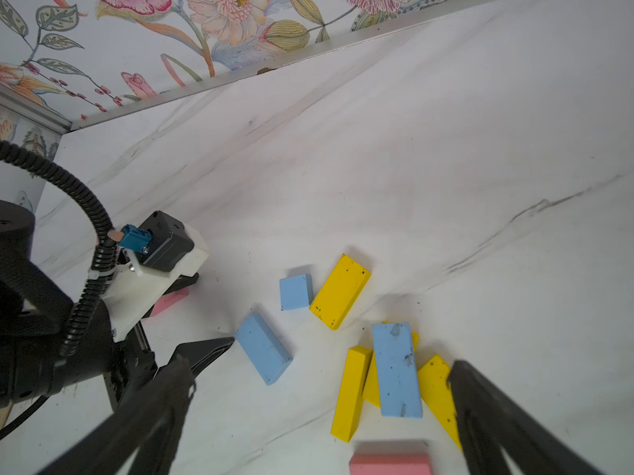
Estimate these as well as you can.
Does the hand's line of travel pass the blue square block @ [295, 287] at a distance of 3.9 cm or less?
No.
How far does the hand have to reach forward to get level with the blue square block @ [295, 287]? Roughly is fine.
15 cm.
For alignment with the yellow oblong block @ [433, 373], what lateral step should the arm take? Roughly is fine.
Right by 9 cm.
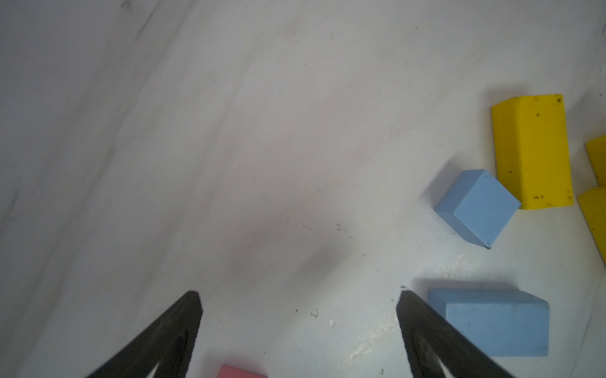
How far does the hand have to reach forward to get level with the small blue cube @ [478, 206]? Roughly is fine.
4 cm.
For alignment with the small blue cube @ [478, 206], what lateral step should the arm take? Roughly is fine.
Right by 10 cm.
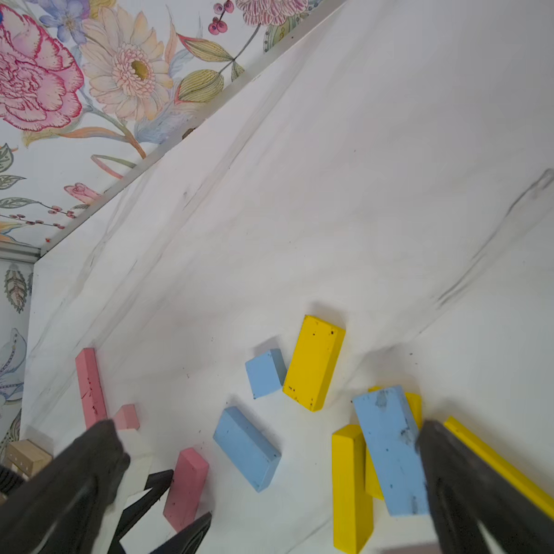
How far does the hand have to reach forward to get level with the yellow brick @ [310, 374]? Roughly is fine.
11 cm.
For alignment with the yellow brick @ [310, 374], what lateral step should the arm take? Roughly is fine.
Right by 3 cm.
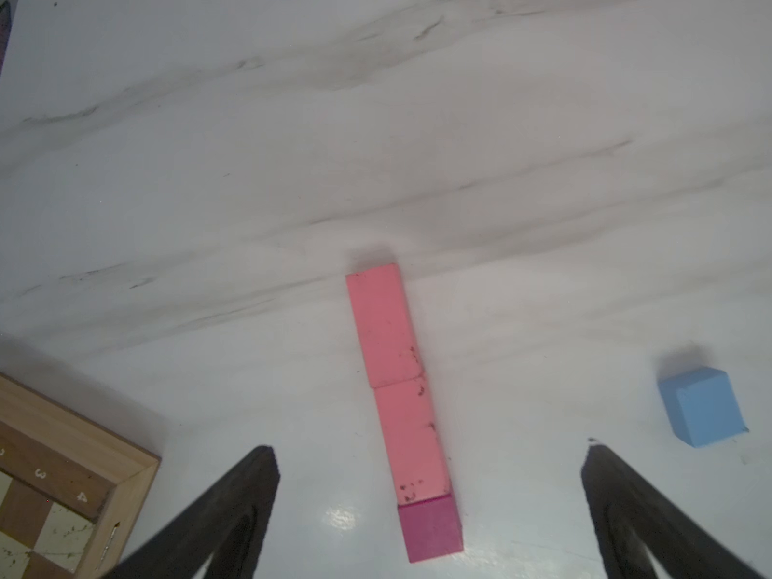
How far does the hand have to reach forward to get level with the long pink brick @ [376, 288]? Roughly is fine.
9 cm.
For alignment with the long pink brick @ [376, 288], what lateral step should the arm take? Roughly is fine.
Left by 3 cm.
